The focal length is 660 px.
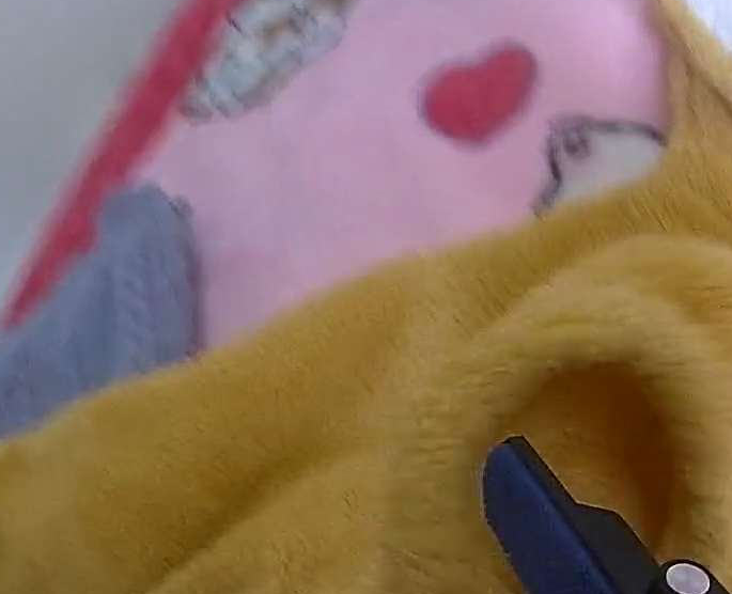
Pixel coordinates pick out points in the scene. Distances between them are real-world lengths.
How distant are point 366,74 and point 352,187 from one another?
4.37 inches

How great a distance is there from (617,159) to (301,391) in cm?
20.3

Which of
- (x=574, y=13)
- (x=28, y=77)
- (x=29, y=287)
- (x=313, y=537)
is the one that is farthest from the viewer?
(x=28, y=77)

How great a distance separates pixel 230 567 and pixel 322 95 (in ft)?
1.188

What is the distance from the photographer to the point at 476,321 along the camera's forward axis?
0.968ft

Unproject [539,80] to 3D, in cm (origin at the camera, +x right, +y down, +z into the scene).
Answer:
(11.1, -13.0, 38.4)

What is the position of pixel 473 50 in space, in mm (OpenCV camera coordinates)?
(79, -166, 429)

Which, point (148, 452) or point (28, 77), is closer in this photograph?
point (148, 452)

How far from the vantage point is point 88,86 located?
0.825 meters

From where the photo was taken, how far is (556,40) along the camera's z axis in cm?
39.1

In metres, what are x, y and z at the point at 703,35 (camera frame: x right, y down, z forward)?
(0.156, -0.110, 0.249)

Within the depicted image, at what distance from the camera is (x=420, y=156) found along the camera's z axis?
41.2 cm

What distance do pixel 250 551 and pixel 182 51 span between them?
604mm

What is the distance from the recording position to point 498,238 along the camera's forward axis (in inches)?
12.34

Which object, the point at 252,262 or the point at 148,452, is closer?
the point at 148,452

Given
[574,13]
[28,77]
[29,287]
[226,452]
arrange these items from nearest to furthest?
[226,452], [574,13], [29,287], [28,77]

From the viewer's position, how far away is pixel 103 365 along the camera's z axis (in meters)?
0.401

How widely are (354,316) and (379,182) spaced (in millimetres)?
132

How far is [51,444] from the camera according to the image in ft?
1.089

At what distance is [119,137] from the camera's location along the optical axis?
0.677 m

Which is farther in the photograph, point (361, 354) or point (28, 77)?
point (28, 77)

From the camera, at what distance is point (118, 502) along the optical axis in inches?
12.23
